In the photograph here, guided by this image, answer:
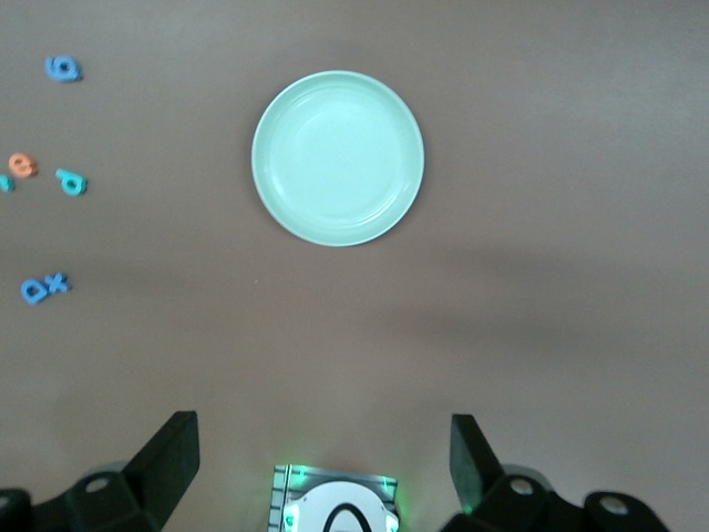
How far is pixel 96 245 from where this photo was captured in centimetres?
55.6

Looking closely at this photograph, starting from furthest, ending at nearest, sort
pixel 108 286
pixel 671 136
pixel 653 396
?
1. pixel 653 396
2. pixel 108 286
3. pixel 671 136

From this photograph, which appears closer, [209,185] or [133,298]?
[209,185]

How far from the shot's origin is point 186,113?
19.83 inches

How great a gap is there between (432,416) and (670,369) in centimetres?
34.8

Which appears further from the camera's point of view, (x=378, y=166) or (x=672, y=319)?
(x=672, y=319)

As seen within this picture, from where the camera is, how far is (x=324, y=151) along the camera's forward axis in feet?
1.682

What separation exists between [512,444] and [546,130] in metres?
0.461

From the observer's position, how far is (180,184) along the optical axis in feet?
1.741

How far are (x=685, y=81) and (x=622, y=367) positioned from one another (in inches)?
14.89

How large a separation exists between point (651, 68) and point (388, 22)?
0.307 m

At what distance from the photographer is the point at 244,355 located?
0.608 metres

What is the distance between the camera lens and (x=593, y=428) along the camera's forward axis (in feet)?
2.115

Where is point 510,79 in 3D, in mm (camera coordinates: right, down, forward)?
(176, -218, 491)

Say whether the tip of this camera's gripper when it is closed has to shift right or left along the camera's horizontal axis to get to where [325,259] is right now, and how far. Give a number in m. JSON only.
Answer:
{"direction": "left", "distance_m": 0.031}

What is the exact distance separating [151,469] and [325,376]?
513 millimetres

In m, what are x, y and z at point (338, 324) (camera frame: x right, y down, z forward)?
(-0.026, 0.078, 0.591)

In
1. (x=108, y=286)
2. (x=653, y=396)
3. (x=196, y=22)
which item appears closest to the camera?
(x=196, y=22)

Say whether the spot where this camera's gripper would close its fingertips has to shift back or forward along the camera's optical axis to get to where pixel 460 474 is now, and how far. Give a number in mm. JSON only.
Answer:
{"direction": "back", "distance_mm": 29}

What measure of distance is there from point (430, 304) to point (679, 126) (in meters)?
0.367

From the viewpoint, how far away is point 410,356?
607 mm

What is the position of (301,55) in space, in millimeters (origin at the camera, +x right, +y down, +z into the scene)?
(-63, -240, 484)

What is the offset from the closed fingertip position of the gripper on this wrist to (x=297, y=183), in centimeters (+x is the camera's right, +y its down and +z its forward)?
(-6.2, -16.3, 36.0)

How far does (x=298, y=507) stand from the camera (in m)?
0.661

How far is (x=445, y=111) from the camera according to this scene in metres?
0.503

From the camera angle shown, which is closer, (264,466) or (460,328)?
(460,328)

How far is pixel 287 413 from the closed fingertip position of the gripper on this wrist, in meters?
0.510
